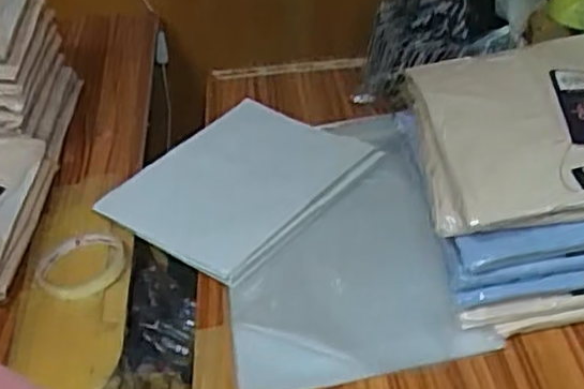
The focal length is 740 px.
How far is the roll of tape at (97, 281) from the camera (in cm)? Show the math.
Edges: (34, 283), (123, 244)
Real size: about 9.8 cm
Size in the image = sqrt((123 - 34)^2 + (283 - 244)^2) = 97 px
Distance = focal length * real size / size in the image = 740 * 9.8 / 97 = 74.8 cm
